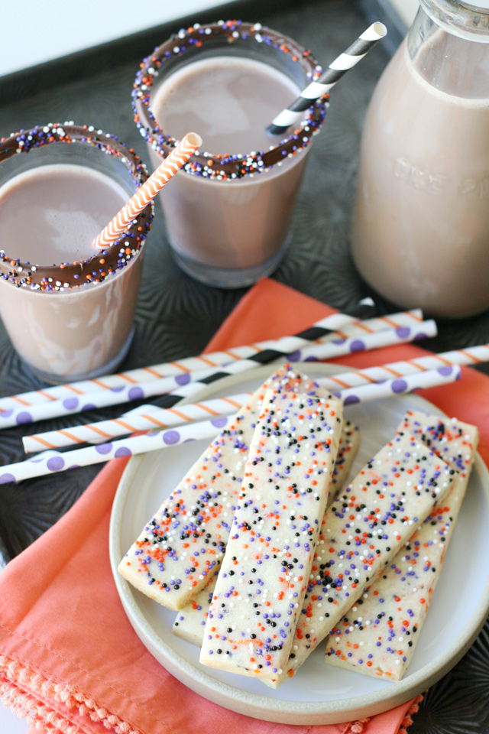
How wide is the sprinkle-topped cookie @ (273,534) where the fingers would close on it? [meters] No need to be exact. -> 0.03 meters.
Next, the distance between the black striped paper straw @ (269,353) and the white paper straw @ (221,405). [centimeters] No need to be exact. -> 3 centimeters.
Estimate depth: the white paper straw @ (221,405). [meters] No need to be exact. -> 0.43 meters.
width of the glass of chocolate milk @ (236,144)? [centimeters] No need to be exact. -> 6 centimeters.
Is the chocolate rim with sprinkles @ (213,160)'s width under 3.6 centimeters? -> Nope.
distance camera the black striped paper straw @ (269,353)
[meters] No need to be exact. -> 0.45 meters.
